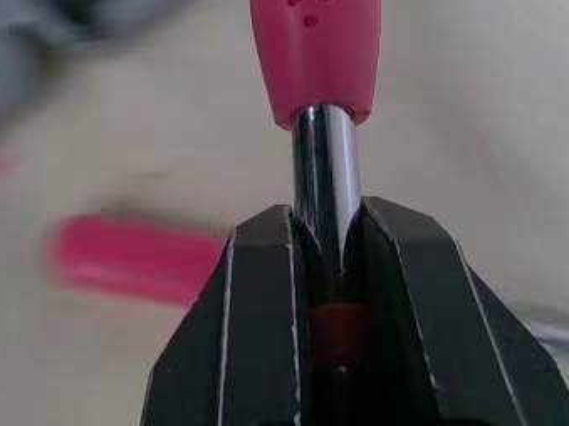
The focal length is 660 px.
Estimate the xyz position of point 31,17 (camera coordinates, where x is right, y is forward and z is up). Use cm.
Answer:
(-7.8, 19.8, 6.0)

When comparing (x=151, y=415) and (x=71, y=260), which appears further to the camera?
(x=71, y=260)

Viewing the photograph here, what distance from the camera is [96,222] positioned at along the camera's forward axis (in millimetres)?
186

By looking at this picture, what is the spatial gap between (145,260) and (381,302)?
117 millimetres

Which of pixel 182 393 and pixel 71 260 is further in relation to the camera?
pixel 71 260

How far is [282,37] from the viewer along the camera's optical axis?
0.10 meters

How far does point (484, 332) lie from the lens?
6.4 cm

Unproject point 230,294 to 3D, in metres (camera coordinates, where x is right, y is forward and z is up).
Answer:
(-0.006, 0.069, -0.008)

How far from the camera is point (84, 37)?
0.20 m

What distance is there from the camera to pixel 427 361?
0.199 ft

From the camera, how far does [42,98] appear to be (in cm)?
19.2

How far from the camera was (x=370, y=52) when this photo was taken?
10.6 centimetres

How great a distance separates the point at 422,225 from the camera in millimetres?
81

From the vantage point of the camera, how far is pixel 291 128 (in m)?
0.10

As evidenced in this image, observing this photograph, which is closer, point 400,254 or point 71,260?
point 400,254

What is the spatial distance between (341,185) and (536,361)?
0.04 m

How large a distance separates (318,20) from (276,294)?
5.2 centimetres

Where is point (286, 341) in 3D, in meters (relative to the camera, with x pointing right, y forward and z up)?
(0.000, 0.063, -0.012)

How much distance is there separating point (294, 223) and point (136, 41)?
13.7 cm

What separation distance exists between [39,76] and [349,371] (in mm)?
153
